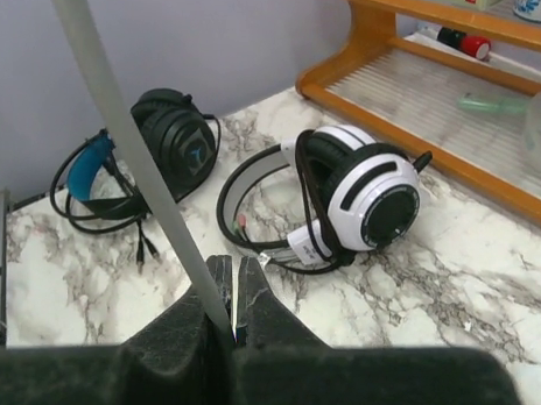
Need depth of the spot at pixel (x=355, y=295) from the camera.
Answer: around 43 centimeters
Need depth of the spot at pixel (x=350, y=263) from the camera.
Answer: around 45 centimeters
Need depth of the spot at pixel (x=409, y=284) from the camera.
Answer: around 42 centimeters
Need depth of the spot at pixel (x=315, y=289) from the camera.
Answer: around 44 centimeters
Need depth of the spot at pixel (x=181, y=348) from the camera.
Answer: around 8 centimeters
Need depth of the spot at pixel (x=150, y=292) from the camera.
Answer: around 48 centimeters
